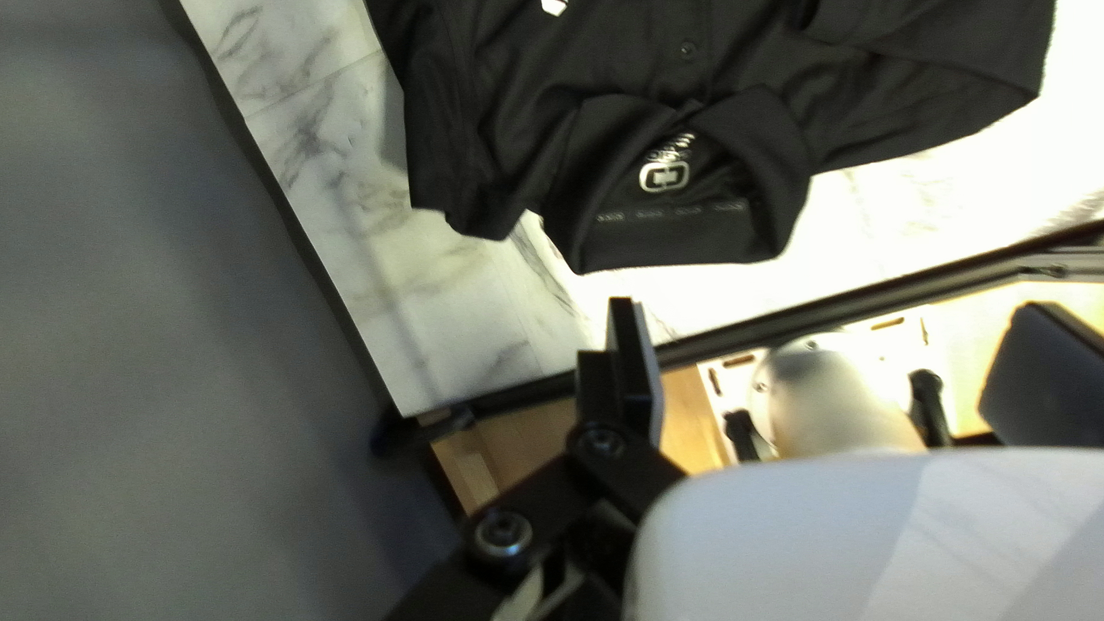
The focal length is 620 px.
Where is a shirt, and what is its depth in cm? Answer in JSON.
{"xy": [638, 117], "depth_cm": 45.1}
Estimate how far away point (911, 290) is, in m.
0.47
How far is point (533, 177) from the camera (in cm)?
47.5
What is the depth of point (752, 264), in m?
0.50
